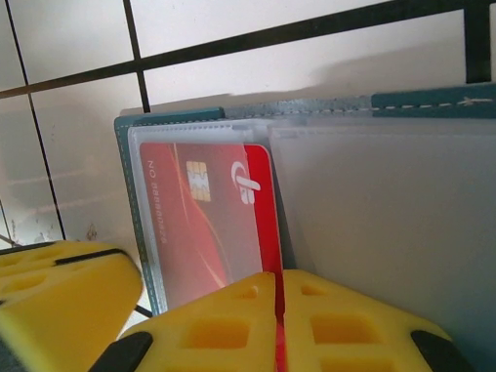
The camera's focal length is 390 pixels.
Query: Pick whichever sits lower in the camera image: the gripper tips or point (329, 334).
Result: point (329, 334)
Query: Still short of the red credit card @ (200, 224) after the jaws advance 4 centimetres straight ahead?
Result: nope
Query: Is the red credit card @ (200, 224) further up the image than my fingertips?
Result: yep
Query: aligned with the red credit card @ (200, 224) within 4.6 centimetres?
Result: yep
